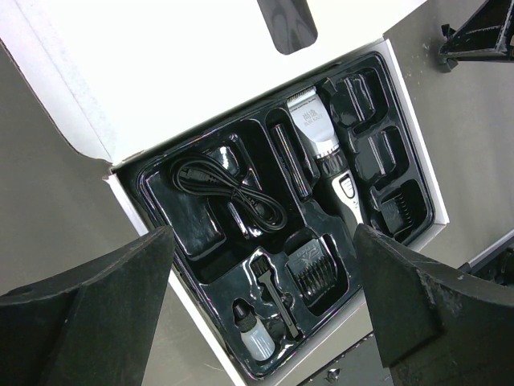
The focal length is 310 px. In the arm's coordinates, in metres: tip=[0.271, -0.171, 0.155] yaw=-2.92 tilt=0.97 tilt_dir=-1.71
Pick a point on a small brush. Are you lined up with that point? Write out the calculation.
Small brush: at (272, 293)
Spot straight below the gripper: (194, 218)
Gap right in the picture ≈ 0.054 m
Gap up in the picture ≈ -0.061 m
Picture right, in the arm's axes = (cos(yaw), sin(yaw)) = (cos(-2.92), sin(-2.92)) = (-0.976, -0.220)
Picture up, in the arm's axes = (-sin(yaw), cos(yaw)) = (0.220, -0.976)
Move = gap right * picture right + gap up * picture up = 0.054 * (-0.976, -0.220) + (-0.061) * (0.220, -0.976) = (-0.066, 0.048) m
Goal = tip + move = (0.271, -0.171) + (-0.066, 0.048) = (0.205, -0.123) m
Length of the move = sqrt((-0.066)^2 + 0.048^2) = 0.082 m
Lined up (within 0.02 m)? 0.082 >= 0.02, so no
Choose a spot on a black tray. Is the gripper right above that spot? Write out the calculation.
Black tray: at (193, 237)
Spot straight below the gripper: (194, 218)
Gap right in the picture ≈ -0.002 m
Gap up in the picture ≈ -0.017 m
Picture right, in the arm's axes = (cos(yaw), sin(yaw)) = (cos(-2.92), sin(-2.92)) = (-0.976, -0.220)
Picture up, in the arm's axes = (-sin(yaw), cos(yaw)) = (0.220, -0.976)
Move = gap right * picture right + gap up * picture up = -0.002 * (-0.976, -0.220) + (-0.017) * (0.220, -0.976) = (-0.002, 0.017) m
Goal = tip + move = (0.271, -0.171) + (-0.002, 0.017) = (0.269, -0.154) m
Length of the move = sqrt((-0.002)^2 + 0.017^2) = 0.017 m
Lined up (within 0.02 m)? 0.017 < 0.02, so yes
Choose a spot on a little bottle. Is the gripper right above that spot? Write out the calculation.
Little bottle: at (250, 338)
Spot straight below the gripper: (194, 218)
Gap right in the picture ≈ 0.034 m
Gap up in the picture ≈ -0.094 m
Picture right, in the arm's axes = (cos(yaw), sin(yaw)) = (cos(-2.92), sin(-2.92)) = (-0.976, -0.220)
Picture up, in the arm's axes = (-sin(yaw), cos(yaw)) = (0.220, -0.976)
Move = gap right * picture right + gap up * picture up = 0.034 * (-0.976, -0.220) + (-0.094) * (0.220, -0.976) = (-0.054, 0.084) m
Goal = tip + move = (0.271, -0.171) + (-0.054, 0.084) = (0.217, -0.087) m
Length of the move = sqrt((-0.054)^2 + 0.084^2) = 0.100 m
Lined up (within 0.02 m)? 0.100 >= 0.02, so no
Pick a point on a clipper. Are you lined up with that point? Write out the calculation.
Clipper: at (321, 153)
Spot straight below the gripper: (194, 218)
Gap right in the picture ≈ 0.102 m
Gap up in the picture ≈ 0.055 m
Picture right, in the arm's axes = (cos(yaw), sin(yaw)) = (cos(-2.92), sin(-2.92)) = (-0.976, -0.220)
Picture up, in the arm's axes = (-sin(yaw), cos(yaw)) = (0.220, -0.976)
Move = gap right * picture right + gap up * picture up = 0.102 * (-0.976, -0.220) + 0.055 * (0.220, -0.976) = (-0.087, -0.076) m
Goal = tip + move = (0.271, -0.171) + (-0.087, -0.076) = (0.184, -0.247) m
Length of the move = sqrt((-0.087)^2 + (-0.076)^2) = 0.116 m
Lined up (within 0.02 m)? 0.116 >= 0.02, so no
